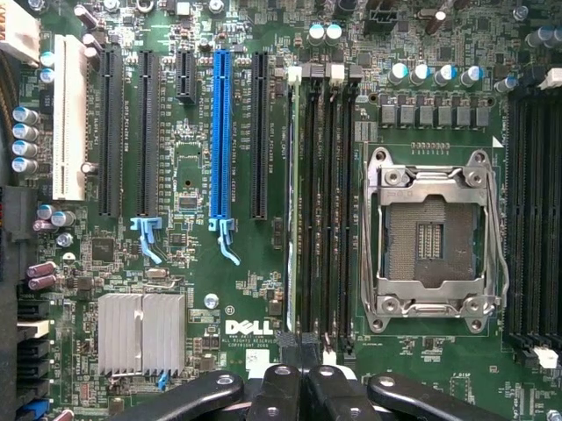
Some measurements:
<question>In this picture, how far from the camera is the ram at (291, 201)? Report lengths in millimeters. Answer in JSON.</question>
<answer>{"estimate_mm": 185}</answer>
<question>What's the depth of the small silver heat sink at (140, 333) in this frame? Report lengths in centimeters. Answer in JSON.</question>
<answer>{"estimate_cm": 18.4}</answer>
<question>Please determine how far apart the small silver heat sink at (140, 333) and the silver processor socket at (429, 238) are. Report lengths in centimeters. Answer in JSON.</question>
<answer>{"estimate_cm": 16.6}</answer>
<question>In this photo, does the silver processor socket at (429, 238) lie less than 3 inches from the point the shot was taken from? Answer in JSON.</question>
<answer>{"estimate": false}</answer>
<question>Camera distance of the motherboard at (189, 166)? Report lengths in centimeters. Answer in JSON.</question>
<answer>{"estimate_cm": 19.2}</answer>
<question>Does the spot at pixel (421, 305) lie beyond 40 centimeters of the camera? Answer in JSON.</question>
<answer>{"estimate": false}</answer>
